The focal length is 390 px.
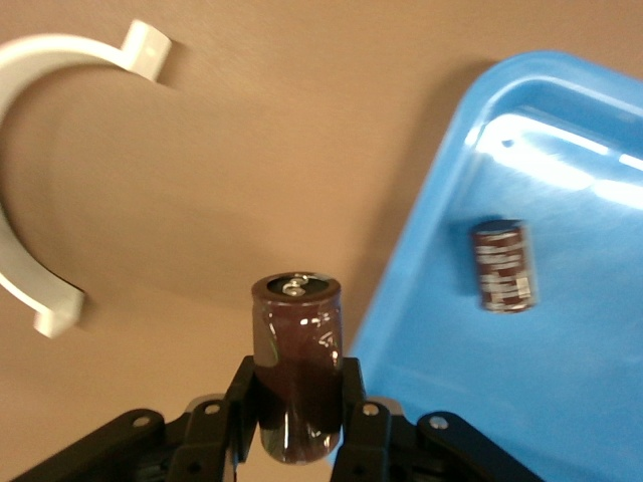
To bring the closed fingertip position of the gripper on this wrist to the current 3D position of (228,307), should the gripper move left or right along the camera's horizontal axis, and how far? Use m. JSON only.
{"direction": "left", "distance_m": 0.053}

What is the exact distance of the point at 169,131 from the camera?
9.01 inches

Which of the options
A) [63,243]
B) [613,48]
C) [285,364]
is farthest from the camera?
[63,243]

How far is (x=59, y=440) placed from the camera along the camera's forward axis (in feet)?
0.976

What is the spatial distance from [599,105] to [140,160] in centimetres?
24.6

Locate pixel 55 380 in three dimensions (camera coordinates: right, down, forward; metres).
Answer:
(-0.198, 0.099, 0.283)

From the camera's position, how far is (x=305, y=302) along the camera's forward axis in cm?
11.9

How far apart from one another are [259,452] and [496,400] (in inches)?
6.73

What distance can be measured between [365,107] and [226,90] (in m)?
0.079

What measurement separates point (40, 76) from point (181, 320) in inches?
6.66

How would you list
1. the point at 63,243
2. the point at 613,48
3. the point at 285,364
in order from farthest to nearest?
the point at 63,243, the point at 613,48, the point at 285,364

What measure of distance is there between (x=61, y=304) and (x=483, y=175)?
0.886ft

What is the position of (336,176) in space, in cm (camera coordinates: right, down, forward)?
(0.7, -4.0, 22.7)

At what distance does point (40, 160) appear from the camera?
24.1 centimetres

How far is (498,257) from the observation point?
19.9cm

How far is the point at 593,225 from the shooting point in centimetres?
21.9

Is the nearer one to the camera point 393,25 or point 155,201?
point 393,25

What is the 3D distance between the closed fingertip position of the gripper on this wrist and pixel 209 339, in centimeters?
11.9

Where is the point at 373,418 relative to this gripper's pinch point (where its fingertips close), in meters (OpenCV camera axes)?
(0.024, -0.012, -0.051)

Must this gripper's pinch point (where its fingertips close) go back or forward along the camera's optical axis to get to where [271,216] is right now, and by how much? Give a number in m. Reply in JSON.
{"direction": "forward", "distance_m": 0.072}

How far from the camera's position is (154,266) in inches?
9.94

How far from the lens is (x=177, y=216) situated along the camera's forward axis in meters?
0.242

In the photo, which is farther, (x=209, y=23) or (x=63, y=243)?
(x=63, y=243)

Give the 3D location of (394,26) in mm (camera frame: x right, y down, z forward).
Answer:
(37, -115, 204)

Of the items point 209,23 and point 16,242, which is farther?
point 16,242

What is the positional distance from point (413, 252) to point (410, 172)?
0.050 meters

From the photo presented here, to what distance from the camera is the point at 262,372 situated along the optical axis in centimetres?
12.8
